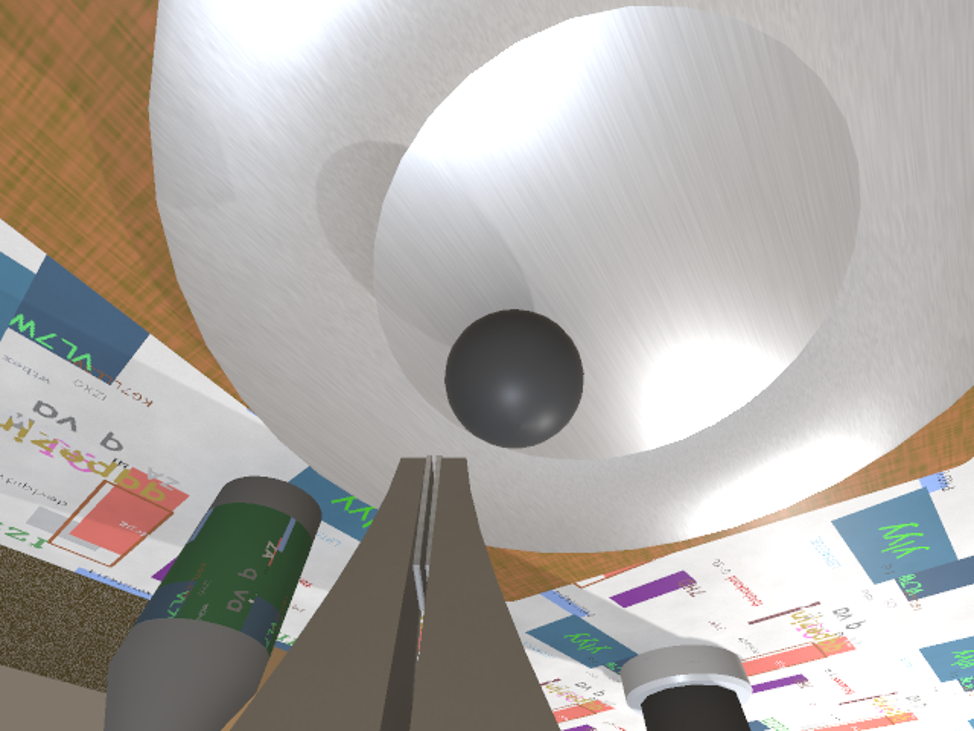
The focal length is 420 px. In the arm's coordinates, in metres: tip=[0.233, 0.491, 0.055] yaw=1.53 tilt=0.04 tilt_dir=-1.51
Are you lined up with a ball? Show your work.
Ball: pixel (513, 378)
Going straight down, the gripper lands at: (452, 359)
Gap right in the image ≈ 0.019 m
Gap up in the image ≈ 0.021 m (as if seen from straight overhead; perspective puts the point's pixel below the landing spot)
Image right, in the arm's axes = (cos(yaw), sin(yaw)) = (cos(1.53), sin(1.53)) = (0.041, 0.999)
Image up, in the arm's axes = (-sin(yaw), cos(yaw)) = (-0.999, 0.041)
Move = gap right × image right + gap up × image up = 0.019 × (0.041, 0.999) + 0.021 × (-0.999, 0.041) = (-0.020, 0.020) m
New position = tip + move = (0.233, 0.491) + (-0.020, 0.020) = (0.213, 0.511) m
Length of the move = √((-0.020)² + 0.020²) = 0.028 m
Lined up (within 0.02 m)? 0.028 ≥ 0.02, so no
